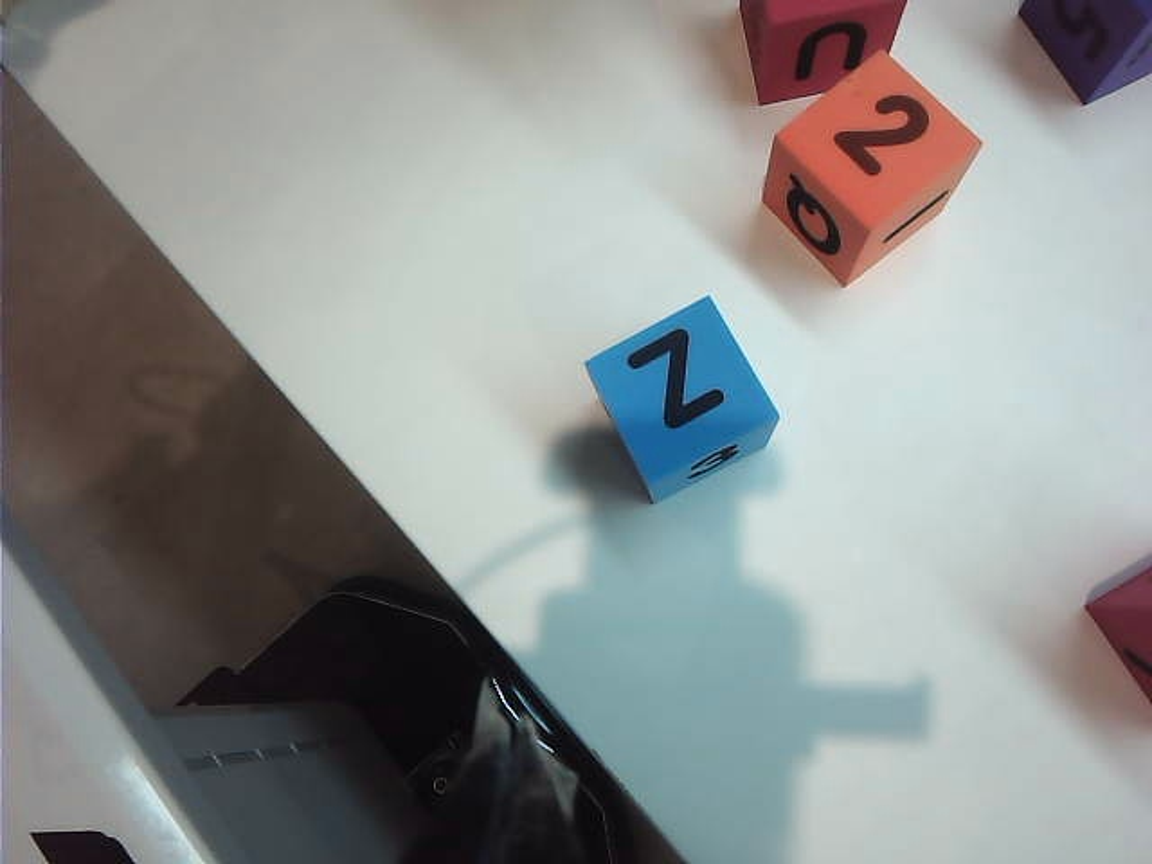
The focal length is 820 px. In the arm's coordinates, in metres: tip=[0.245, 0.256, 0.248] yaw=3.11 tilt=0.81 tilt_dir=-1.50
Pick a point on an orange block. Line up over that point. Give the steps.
Orange block: at (873, 161)
Where the gripper would land: (632, 675)
Offset right in the picture ≈ 0.087 m
Offset up in the picture ≈ 0.176 m
Picture right, in the arm's axes = (cos(yaw), sin(yaw)) = (cos(3.11), sin(3.11)) = (-1.000, 0.032)
Picture up, in the arm's axes = (-sin(yaw), cos(yaw)) = (-0.032, -1.000)
Move = offset right × picture right + offset up × picture up = 0.087 × (-1.000, 0.032) + 0.176 × (-0.032, -1.000) = (-0.093, -0.173) m
Goal = tip + move = (0.245, 0.256) + (-0.093, -0.173) = (0.152, 0.083) m
Distance to move = √((-0.093)² + (-0.173)²) = 0.196 m
Lined up already (within 0.02 m)? 0.196 ≥ 0.02, so no
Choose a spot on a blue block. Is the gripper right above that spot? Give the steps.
Blue block: at (686, 400)
Where the gripper would land: (632, 675)
Offset right in the picture ≈ 0.022 m
Offset up in the picture ≈ 0.092 m
Picture right, in the arm's axes = (cos(yaw), sin(yaw)) = (cos(3.11), sin(3.11)) = (-1.000, 0.032)
Picture up, in the arm's axes = (-sin(yaw), cos(yaw)) = (-0.032, -1.000)
Move = offset right × picture right + offset up × picture up = 0.022 × (-1.000, 0.032) + 0.092 × (-0.032, -1.000) = (-0.025, -0.091) m
Goal = tip + move = (0.245, 0.256) + (-0.025, -0.091) = (0.220, 0.165) m
Distance to move = √((-0.025)² + (-0.091)²) = 0.094 m
Lined up (within 0.02 m)? 0.094 ≥ 0.02, so no
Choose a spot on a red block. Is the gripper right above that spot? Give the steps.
Red block: at (805, 44)
Where the gripper would land: (632, 675)
Offset right in the picture ≈ 0.069 m
Offset up in the picture ≈ 0.236 m
Picture right, in the arm's axes = (cos(yaw), sin(yaw)) = (cos(3.11), sin(3.11)) = (-1.000, 0.032)
Picture up, in the arm's axes = (-sin(yaw), cos(yaw)) = (-0.032, -1.000)
Move = offset right × picture right + offset up × picture up = 0.069 × (-1.000, 0.032) + 0.236 × (-0.032, -1.000) = (-0.077, -0.234) m
Goal = tip + move = (0.245, 0.256) + (-0.077, -0.234) = (0.168, 0.022) m
Distance to move = √((-0.077)² + (-0.234)²) = 0.246 m
Lined up (within 0.02 m)? 0.246 ≥ 0.02, so no
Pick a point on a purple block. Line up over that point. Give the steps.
Purple block: at (1098, 40)
Where the gripper would land: (632, 675)
Offset right in the picture ≈ 0.179 m
Offset up in the picture ≈ 0.236 m
Picture right, in the arm's axes = (cos(yaw), sin(yaw)) = (cos(3.11), sin(3.11)) = (-1.000, 0.032)
Picture up, in the arm's axes = (-sin(yaw), cos(yaw)) = (-0.032, -1.000)
Move = offset right × picture right + offset up × picture up = 0.179 × (-1.000, 0.032) + 0.236 × (-0.032, -1.000) = (-0.187, -0.230) m
Goal = tip + move = (0.245, 0.256) + (-0.187, -0.230) = (0.058, 0.026) m
Distance to move = √((-0.187)² + (-0.230)²) = 0.296 m
Lined up already (within 0.02 m)? 0.296 ≥ 0.02, so no
